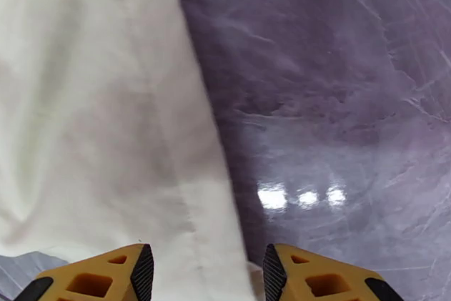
[request] What is the forward (approach-axis) distance from the jaw tips to the cream garment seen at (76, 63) in cm? Just the number.
[reply] 6.2
[request] how far should the hand go to the side and up or down to be in front of the cream garment
(in cm)
[reply] left: 6.0; up: 4.5
